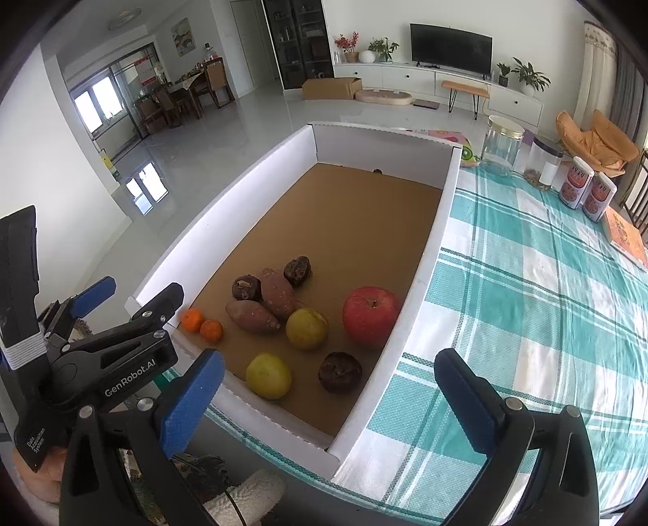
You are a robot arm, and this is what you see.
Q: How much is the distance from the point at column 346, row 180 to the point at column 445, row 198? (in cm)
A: 24.2 centimetres.
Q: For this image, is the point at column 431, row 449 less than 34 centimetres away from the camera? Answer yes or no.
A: Yes.
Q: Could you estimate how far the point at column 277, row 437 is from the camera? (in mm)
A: 156 millimetres.
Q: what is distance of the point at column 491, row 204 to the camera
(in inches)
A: 15.5 inches.
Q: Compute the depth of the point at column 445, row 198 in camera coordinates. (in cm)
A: 27.0 centimetres.
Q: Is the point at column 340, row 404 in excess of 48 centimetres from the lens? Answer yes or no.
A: No.
